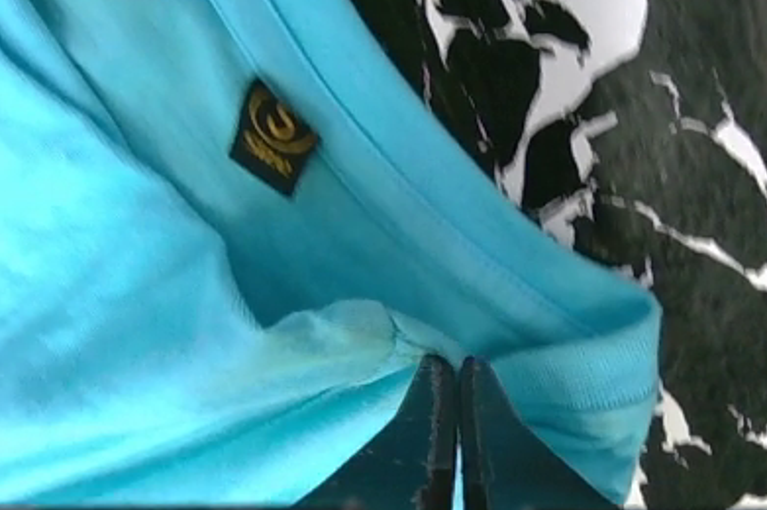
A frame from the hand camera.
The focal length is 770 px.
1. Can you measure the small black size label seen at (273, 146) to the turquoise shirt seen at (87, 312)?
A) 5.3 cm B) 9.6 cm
A) 5.3 cm
